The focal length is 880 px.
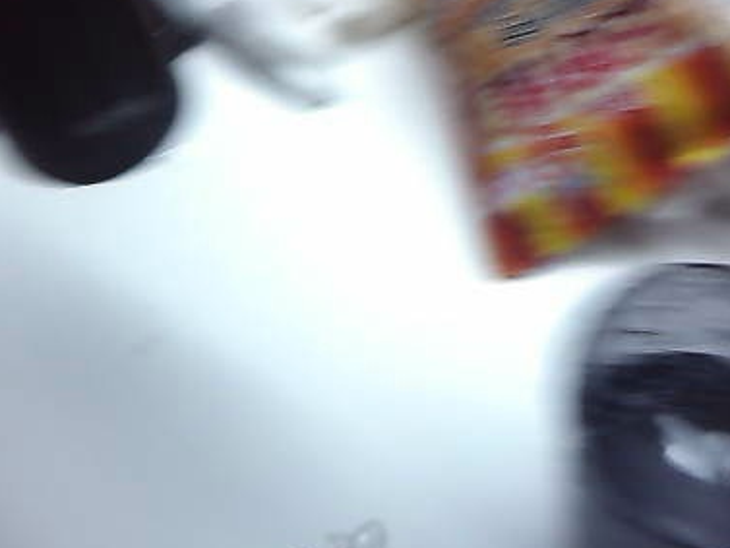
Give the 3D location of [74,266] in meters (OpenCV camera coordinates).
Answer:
(-0.124, -0.004, 0.385)

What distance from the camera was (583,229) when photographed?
33.6 centimetres

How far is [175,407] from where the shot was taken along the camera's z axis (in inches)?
13.40

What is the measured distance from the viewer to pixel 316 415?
32.9 cm

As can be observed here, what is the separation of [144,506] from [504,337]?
14.3cm

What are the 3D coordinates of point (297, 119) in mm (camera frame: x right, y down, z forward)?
(-32, -73, 413)

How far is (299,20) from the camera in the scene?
0.42 meters

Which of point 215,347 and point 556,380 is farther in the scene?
point 215,347

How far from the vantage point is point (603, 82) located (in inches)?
12.82

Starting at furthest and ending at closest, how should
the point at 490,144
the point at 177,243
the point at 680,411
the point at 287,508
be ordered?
the point at 177,243 > the point at 490,144 > the point at 287,508 > the point at 680,411

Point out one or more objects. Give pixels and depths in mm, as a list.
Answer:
- cup (727, 454): 279 mm

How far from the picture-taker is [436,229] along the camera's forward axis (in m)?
0.37

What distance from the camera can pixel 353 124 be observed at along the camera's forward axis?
1.329ft

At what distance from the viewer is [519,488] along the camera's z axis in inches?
11.89

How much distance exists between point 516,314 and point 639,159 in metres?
0.07

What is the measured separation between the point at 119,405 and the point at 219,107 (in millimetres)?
155

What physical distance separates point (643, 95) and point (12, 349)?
26.8cm

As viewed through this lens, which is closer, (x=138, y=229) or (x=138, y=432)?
(x=138, y=432)
